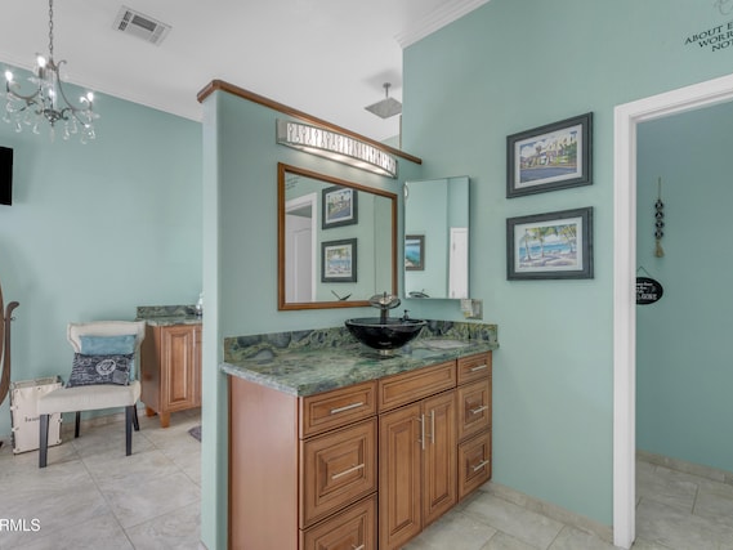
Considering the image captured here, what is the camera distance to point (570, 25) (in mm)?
2239

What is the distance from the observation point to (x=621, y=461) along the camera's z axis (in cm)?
202

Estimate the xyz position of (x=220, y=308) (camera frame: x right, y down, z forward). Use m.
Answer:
(-0.70, 0.16, 1.87)

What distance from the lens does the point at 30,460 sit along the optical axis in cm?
289

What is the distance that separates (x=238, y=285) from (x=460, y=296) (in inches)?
57.0

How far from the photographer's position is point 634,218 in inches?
80.7

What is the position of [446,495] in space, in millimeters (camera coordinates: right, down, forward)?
(436, 1205, 2138)

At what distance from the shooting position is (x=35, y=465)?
2811 millimetres

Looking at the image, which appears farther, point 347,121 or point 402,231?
point 347,121

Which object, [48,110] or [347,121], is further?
[347,121]

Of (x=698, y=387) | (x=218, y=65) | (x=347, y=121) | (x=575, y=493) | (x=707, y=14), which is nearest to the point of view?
(x=707, y=14)

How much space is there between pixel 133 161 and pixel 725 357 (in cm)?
519

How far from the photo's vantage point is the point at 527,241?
2363 mm

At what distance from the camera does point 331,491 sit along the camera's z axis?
5.15ft

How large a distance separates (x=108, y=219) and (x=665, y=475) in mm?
5034

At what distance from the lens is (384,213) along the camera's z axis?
2.77 metres

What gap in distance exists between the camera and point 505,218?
2483 millimetres

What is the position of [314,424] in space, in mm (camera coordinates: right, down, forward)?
(-203, 586, 1524)

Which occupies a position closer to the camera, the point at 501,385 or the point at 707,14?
the point at 707,14

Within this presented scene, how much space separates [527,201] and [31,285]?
397 cm

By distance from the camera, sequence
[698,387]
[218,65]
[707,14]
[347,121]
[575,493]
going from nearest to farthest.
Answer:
[707,14] → [575,493] → [698,387] → [218,65] → [347,121]

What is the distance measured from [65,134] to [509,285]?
12.9ft

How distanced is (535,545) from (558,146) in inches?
84.9
